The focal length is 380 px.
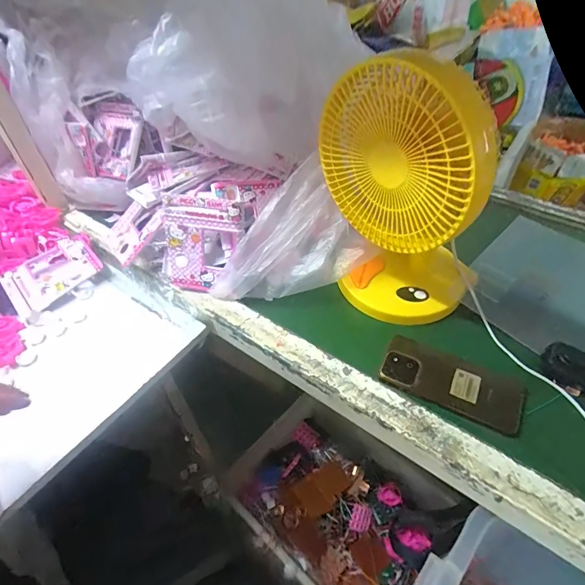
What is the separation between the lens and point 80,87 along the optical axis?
69.4cm

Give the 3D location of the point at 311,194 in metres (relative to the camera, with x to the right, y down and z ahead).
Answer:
(0.028, -0.142, 0.543)

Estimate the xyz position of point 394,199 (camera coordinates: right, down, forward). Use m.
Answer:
(0.123, -0.112, 0.451)

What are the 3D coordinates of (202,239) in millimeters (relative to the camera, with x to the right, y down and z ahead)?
(-134, -78, 555)

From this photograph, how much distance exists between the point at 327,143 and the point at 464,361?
1.119ft

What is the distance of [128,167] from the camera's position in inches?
27.81

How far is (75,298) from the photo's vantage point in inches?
24.21

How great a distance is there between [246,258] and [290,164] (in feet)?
0.688

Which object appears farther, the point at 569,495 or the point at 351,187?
the point at 351,187

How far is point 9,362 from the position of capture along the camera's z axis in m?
0.520

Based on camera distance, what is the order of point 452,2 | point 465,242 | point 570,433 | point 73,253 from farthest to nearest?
point 452,2 → point 465,242 → point 73,253 → point 570,433

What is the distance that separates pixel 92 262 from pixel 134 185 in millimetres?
173

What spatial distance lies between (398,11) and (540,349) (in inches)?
57.64

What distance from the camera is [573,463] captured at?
418 millimetres

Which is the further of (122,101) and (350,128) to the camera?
(122,101)

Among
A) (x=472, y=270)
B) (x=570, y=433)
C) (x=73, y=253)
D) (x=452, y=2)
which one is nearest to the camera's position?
(x=570, y=433)

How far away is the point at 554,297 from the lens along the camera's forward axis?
575mm

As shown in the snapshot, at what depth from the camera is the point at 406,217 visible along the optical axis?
0.448 metres

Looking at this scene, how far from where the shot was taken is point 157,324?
0.568 metres

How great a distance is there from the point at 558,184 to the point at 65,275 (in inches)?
71.09

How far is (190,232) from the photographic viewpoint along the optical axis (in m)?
0.554

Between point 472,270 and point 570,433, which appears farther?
point 472,270

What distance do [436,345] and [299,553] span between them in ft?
1.873
